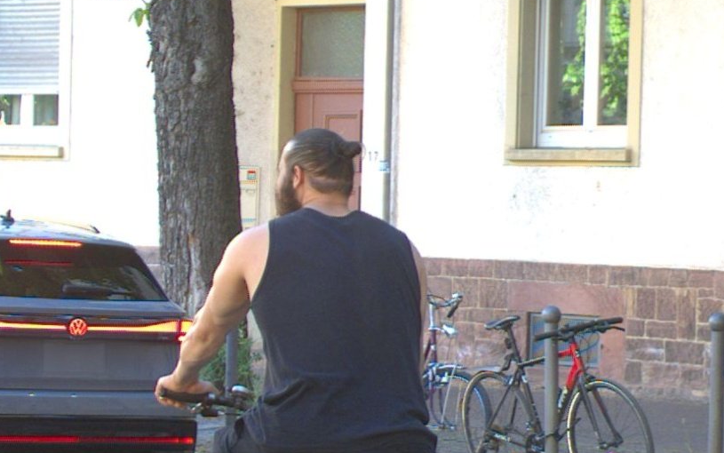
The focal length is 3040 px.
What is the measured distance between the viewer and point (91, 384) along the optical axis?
1531 centimetres

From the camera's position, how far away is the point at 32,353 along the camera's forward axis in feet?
49.9

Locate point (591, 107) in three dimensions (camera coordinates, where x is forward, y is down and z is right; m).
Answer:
(24.25, -0.95, 1.83)

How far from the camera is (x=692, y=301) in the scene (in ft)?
74.2

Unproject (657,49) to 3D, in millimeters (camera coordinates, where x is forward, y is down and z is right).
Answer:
(27692, -1607, 2691)

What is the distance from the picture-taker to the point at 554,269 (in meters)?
23.8

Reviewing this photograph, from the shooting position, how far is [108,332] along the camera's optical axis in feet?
50.4

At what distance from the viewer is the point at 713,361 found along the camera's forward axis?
73.5 ft

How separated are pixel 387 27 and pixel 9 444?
13071 millimetres

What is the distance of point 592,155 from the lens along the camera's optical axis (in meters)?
23.4

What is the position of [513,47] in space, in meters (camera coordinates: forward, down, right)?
(24.23, -1.41, 1.21)

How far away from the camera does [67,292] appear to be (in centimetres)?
1540

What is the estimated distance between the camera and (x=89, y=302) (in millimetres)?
15335
